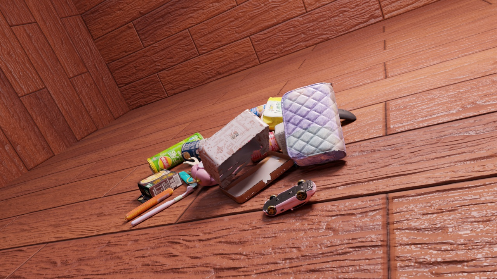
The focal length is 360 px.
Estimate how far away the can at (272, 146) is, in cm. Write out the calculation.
Edge pixels: (250, 159), (278, 145)
Real size ≈ 9.0 cm
Apparent size = √((278 − 250)² + (159 − 145)²) = 31 px
Distance from the camera = focal length × real size ÷ apparent size = 360 × 9.0 ÷ 31 = 104.5 cm
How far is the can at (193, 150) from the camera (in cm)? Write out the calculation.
Edge pixels: (184, 160), (207, 138)
Real size ≈ 11.0 cm
Apparent size = √((207 − 184)² + (160 − 138)²) = 32 px
Distance from the camera = focal length × real size ÷ apparent size = 360 × 11.0 ÷ 32 = 123.8 cm
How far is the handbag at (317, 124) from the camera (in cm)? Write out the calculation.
Edge pixels: (304, 86), (320, 163)
Real size ≈ 19.4 cm
Apparent size = √((320 − 304)² + (163 − 86)²) = 79 px
Distance from the camera = focal length × real size ÷ apparent size = 360 × 19.4 ÷ 79 = 88.4 cm
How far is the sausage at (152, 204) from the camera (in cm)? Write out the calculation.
Edge pixels: (124, 219), (173, 189)
Real size ≈ 16.5 cm
Apparent size = √((173 − 124)² + (219 − 189)²) = 57 px
Distance from the camera = focal length × real size ÷ apparent size = 360 × 16.5 ÷ 57 = 104.2 cm
